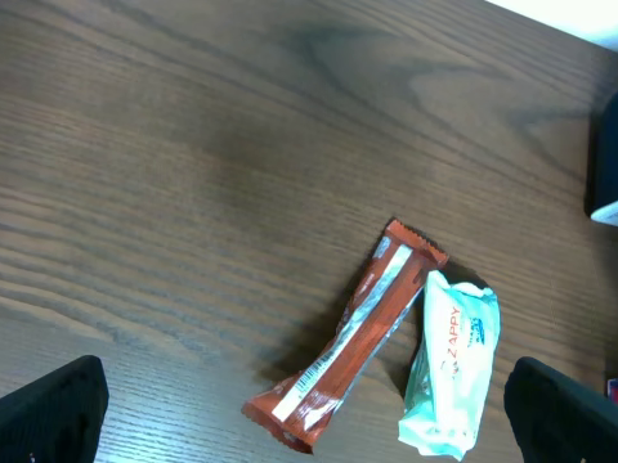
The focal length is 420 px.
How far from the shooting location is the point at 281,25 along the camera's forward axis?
1.075 feet

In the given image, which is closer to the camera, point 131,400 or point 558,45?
point 131,400

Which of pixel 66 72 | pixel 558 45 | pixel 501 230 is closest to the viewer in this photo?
pixel 66 72

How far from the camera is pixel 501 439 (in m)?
0.316

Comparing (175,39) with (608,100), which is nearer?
(175,39)

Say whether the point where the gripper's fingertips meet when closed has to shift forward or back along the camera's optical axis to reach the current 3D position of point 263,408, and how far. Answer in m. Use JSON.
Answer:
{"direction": "forward", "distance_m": 0.160}

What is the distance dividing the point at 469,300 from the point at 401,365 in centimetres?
7.0

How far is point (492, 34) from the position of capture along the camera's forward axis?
0.366m

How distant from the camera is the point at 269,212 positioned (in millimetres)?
306

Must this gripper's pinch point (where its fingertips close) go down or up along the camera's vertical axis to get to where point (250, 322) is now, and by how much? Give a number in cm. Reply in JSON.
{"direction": "down", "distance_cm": 3.0}

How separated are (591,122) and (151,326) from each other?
1.328ft

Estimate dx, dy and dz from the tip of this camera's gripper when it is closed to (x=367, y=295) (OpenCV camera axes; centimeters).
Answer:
(4.2, 1.0, 19.4)

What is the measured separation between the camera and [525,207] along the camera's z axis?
34.8 cm

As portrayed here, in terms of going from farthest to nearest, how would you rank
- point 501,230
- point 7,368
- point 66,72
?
point 501,230 > point 66,72 > point 7,368

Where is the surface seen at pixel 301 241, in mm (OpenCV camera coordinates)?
(-5, 7, 308)

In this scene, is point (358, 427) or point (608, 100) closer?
point (358, 427)

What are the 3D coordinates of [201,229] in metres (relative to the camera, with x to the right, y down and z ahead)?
(-0.076, -0.001, 0.295)

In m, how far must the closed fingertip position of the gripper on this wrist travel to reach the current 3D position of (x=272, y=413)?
0.177

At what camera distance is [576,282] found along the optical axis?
13.70 inches

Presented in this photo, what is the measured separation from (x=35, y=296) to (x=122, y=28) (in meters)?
0.199

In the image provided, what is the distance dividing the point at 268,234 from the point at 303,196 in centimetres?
3.9

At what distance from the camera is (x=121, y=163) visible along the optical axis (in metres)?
0.290

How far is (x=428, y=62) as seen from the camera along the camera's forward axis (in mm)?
349

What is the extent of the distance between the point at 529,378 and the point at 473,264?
0.260 metres

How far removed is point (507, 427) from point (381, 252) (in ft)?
0.552

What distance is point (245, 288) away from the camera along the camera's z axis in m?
0.295

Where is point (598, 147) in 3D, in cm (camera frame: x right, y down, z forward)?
(25.7, -7.5, 37.0)
